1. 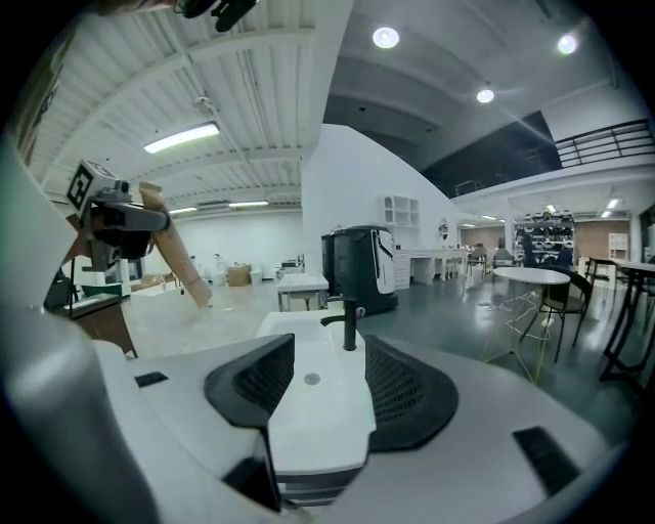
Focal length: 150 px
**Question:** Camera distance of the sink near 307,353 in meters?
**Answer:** 0.50

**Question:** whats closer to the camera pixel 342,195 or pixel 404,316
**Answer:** pixel 404,316

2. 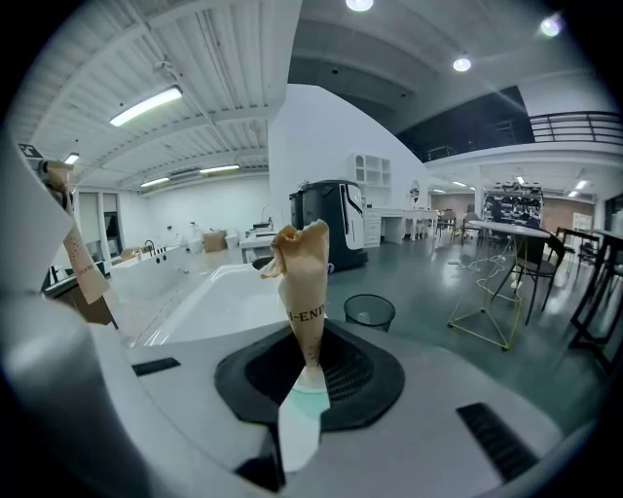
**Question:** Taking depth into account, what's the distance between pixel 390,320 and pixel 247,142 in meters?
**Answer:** 4.34

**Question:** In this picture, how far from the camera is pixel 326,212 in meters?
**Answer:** 1.59

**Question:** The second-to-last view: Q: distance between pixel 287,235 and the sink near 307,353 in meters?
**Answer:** 5.48

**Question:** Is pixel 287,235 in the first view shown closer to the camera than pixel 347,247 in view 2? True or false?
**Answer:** false

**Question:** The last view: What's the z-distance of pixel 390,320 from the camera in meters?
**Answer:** 0.57

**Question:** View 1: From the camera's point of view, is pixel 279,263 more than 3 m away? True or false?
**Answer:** true

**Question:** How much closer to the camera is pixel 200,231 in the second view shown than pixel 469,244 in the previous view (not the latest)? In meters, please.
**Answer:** 2.92

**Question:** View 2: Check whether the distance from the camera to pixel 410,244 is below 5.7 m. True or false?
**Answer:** true

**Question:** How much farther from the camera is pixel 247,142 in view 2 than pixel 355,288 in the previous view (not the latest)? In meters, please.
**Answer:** 1.28

